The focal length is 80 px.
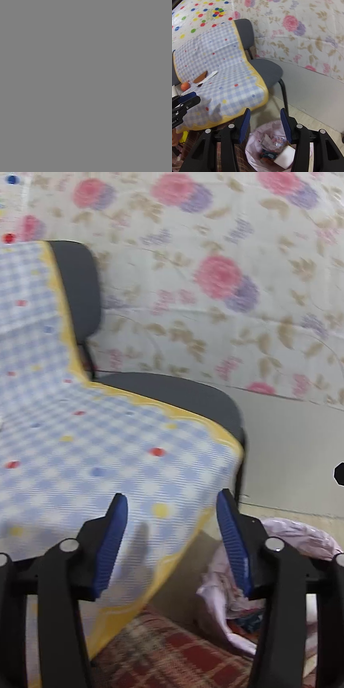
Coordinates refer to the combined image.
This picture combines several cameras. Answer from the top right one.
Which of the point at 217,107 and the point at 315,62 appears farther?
the point at 315,62

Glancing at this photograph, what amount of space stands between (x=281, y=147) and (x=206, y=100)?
419 mm

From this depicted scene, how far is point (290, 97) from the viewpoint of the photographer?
2.219 feet

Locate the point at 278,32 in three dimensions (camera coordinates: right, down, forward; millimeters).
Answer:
(126, -352, 435)

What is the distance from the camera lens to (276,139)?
0.363 m

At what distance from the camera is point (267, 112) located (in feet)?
2.356

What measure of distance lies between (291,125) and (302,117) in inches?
25.94

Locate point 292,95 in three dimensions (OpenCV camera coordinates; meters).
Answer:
(0.292, 0.083, 0.645)

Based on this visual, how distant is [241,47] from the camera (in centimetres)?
52.5

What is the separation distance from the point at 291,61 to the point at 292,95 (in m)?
0.304

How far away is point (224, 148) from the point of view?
0.044m

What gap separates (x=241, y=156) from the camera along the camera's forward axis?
22.6 centimetres

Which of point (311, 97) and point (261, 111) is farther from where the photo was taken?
point (261, 111)

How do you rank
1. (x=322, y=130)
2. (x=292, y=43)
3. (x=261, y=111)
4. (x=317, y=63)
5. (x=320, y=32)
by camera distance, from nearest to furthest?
(x=322, y=130) → (x=320, y=32) → (x=317, y=63) → (x=292, y=43) → (x=261, y=111)

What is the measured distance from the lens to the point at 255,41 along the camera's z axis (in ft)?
2.156

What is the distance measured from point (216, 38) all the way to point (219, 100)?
0.461 metres

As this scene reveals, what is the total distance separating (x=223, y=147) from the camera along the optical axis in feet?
0.146
